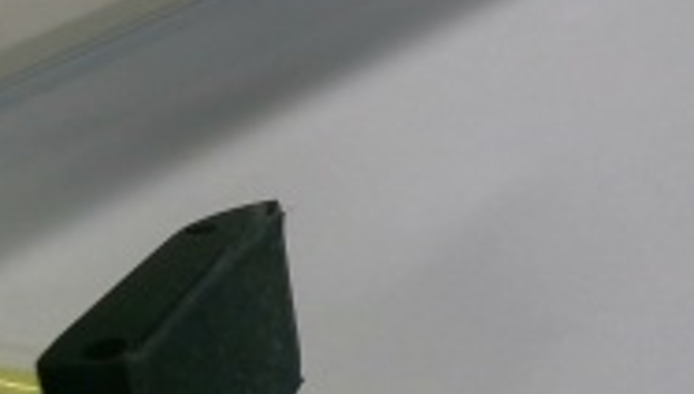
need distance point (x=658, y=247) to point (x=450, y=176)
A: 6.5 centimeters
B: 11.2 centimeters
A
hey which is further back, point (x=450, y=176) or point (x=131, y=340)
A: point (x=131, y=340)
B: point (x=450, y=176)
B
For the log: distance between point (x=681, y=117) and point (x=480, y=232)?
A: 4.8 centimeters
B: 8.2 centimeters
B
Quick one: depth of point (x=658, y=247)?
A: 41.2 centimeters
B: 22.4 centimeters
B
